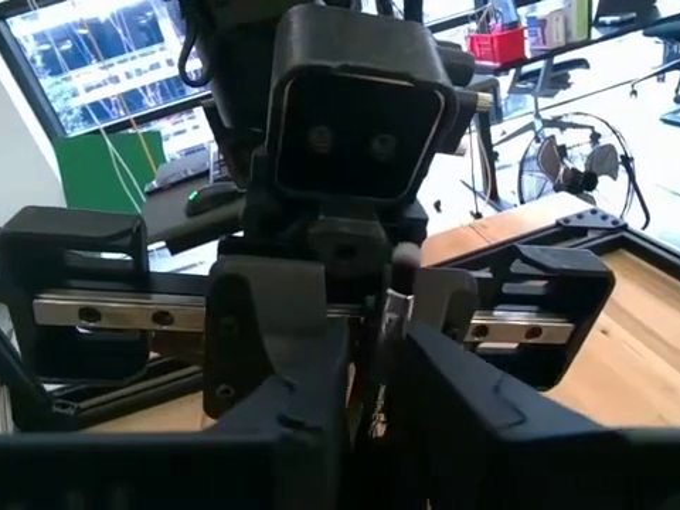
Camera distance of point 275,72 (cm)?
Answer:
Around 12 cm.
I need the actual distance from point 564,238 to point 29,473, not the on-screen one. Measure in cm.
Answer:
Around 63 cm.
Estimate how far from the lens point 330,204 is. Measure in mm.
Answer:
Around 144 mm.
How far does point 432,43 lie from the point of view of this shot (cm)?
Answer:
Around 13 cm.
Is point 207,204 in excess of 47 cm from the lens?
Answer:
Yes.
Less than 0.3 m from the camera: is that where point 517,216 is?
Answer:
No.
